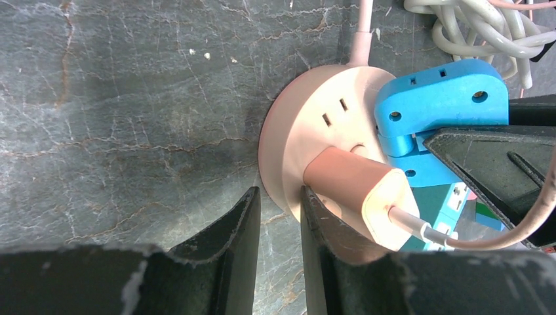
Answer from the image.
**Question:** How far off are the gripper fingertips from the pink charger plug at column 355, row 190 in cm?
**Answer:** Roughly 4.5 cm

